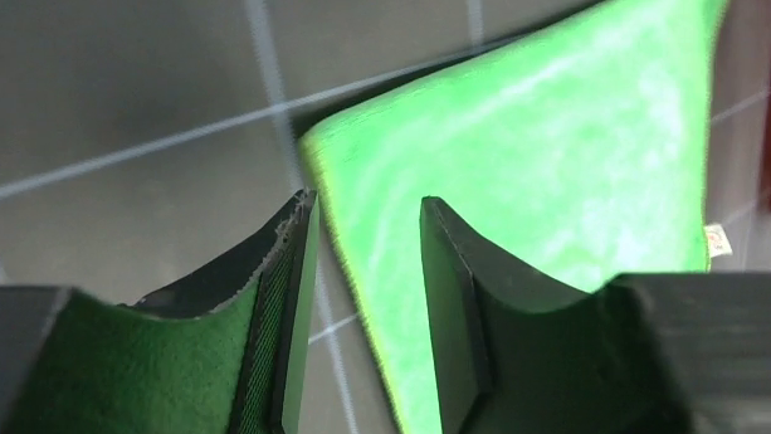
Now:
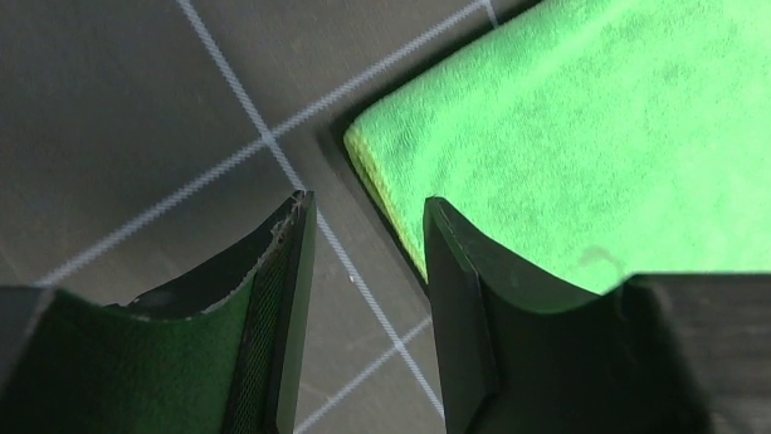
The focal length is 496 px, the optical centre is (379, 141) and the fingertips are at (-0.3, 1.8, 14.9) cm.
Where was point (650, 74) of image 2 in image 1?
[572, 130]
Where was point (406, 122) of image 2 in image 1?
[360, 135]
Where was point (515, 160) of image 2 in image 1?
[448, 185]
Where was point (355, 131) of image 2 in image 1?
[313, 134]
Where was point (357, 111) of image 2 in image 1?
[319, 117]
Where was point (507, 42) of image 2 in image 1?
[457, 79]
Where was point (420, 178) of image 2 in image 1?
[365, 187]
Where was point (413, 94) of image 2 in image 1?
[370, 111]
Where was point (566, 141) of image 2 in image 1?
[494, 176]
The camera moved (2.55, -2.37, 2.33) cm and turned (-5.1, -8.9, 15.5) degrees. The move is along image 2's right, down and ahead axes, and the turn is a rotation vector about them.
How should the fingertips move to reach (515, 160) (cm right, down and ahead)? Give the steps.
In image 1: (448, 185)
Lens distortion: small
Corrected for the turn = (448, 185) rotated by (5.1, 8.9, -15.5) degrees = (531, 111)
Shift in y = 111 - 160 = -49 px
Pixels from centre = 111 - 141 = -30 px
Depth = (focal length * move down - pixels from centre * move ahead) / shift = (496 * (-2.37) - (-30) * 2.33) / (-49) = (-1175.52 - (-69.9)) / (-49) = -1105.62 / (-49) = 22.6 cm
Right of the camera = (x - centre x) * depth / focal length = (515 - 379) * 22.6 / 496 = 6.2 cm
Down from the camera = (y - centre y) * depth / focal length = (160 - 141) * 22.6 / 496 = 0.9 cm
Offset = (right, down, depth) - fingertips = (6.2, 0.9, 22.6) - (-0.3, 1.8, 14.9) = (6.5, -0.9, 7.7) cm
Between the fingers? no
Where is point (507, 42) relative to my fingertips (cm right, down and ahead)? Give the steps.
In image 1: (457, 79)
Lens distortion: small
Corrected for the turn = (457, 79) rotated by (5.1, 8.9, -15.5) degrees = (513, 1)
Shift in y = 1 - 42 = -41 px
Pixels from centre = 1 - 141 = -140 px
Depth = (focal length * move down - pixels from centre * move ahead) / shift = (496 * (-2.37) - (-140) * 2.33) / (-41) = (-1175.52 - (-326.2)) / (-41) = -849.32 / (-41) = 20.7 cm
Right of the camera = (x - centre x) * depth / focal length = (507 - 379) * 20.7 / 496 = 5.3 cm
Down from the camera = (y - centre y) * depth / focal length = (42 - 141) * 20.7 / 496 = -4.1 cm
Offset = (right, down, depth) - fingertips = (5.3, -4.1, 20.7) - (-0.3, 1.8, 14.9) = (5.6, -5.9, 5.8) cm
Between the fingers? no
